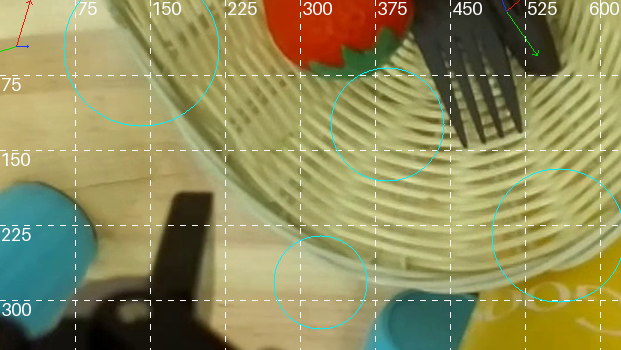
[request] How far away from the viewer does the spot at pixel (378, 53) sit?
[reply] 9.7 inches.
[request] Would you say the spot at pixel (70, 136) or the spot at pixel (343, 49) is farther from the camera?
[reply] The spot at pixel (70, 136).
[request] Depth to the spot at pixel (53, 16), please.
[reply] 12.9 inches.
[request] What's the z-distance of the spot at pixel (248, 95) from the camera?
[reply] 11.0 inches.
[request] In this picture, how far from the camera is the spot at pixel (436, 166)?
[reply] 11.0 inches.
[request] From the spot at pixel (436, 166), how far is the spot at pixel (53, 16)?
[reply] 6.3 inches.
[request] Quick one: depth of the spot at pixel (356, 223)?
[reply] 10.9 inches.
